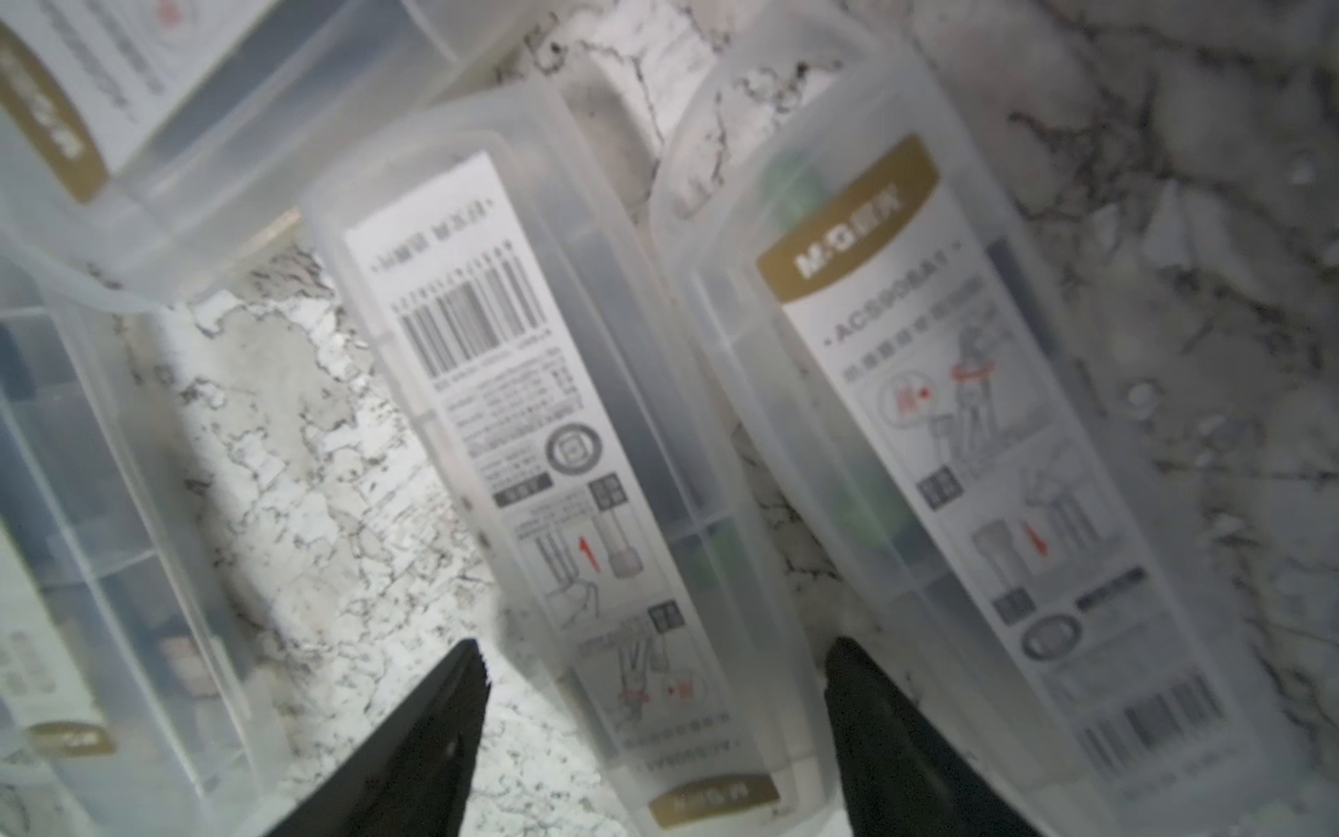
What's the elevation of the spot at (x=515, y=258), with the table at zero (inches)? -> The spot at (x=515, y=258) is 0.7 inches above the table.
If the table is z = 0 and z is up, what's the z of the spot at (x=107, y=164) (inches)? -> Measured up from the table, the spot at (x=107, y=164) is at 0.8 inches.
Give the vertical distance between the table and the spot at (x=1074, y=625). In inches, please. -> Relative to the table, the height of the spot at (x=1074, y=625) is 0.7 inches.
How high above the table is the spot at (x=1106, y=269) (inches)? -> Measured up from the table, the spot at (x=1106, y=269) is at 0.0 inches.
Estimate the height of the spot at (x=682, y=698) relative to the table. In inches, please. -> Measured up from the table, the spot at (x=682, y=698) is at 0.7 inches.
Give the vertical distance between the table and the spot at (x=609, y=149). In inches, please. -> The spot at (x=609, y=149) is 0.0 inches above the table.
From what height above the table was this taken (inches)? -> The camera is 3.3 inches above the table.
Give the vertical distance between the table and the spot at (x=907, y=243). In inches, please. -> The spot at (x=907, y=243) is 0.7 inches above the table.
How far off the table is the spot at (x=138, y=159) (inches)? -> Measured up from the table, the spot at (x=138, y=159) is at 0.8 inches.
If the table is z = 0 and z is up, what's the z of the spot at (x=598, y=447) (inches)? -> The spot at (x=598, y=447) is 0.7 inches above the table.
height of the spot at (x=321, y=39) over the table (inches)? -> The spot at (x=321, y=39) is 0.6 inches above the table.
